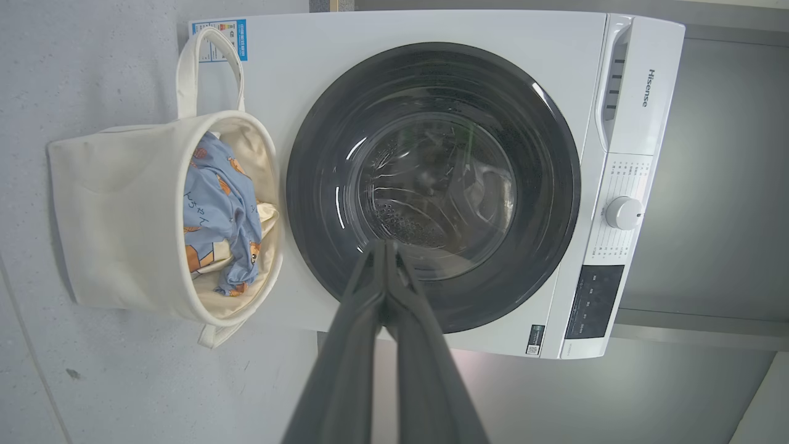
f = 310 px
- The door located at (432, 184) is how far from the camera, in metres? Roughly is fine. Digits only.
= 0.56
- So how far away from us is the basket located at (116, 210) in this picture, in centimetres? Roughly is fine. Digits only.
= 33
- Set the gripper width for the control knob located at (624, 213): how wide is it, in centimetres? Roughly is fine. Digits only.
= 6
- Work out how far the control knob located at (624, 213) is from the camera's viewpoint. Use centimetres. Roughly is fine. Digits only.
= 51
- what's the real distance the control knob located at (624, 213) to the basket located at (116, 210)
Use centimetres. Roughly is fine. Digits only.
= 72
